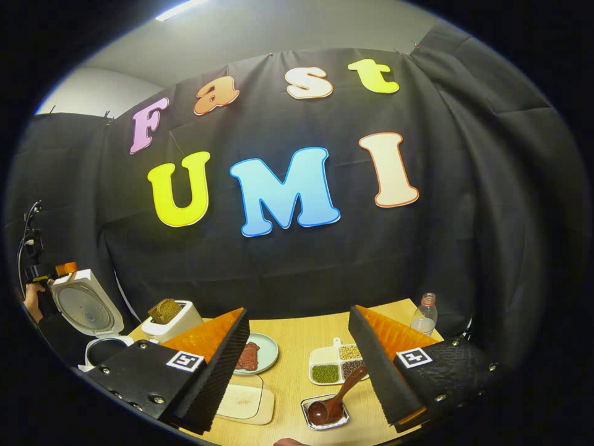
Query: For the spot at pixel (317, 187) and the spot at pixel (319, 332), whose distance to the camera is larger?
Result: The spot at pixel (317, 187).
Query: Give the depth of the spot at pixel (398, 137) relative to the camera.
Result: 0.608 metres.
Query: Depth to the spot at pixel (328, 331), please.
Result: 0.529 metres.
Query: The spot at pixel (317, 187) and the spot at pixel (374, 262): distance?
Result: 0.360 metres.
